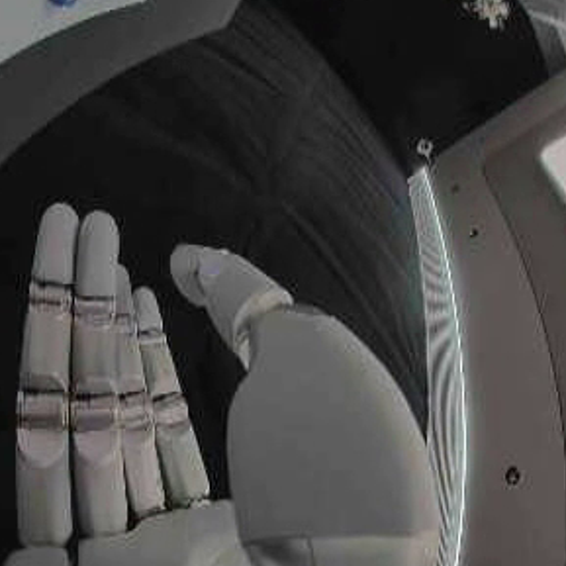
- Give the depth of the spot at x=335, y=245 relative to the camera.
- About 1182 millimetres from the camera.
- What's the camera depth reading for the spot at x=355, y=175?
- The camera is 1653 millimetres from the spot at x=355, y=175.
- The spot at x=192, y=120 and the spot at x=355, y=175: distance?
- Somewhere around 1114 millimetres.
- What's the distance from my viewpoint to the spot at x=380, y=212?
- Maybe 1768 millimetres.
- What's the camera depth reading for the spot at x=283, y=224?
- Estimated at 965 millimetres.
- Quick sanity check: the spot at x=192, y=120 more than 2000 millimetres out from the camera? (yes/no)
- No.
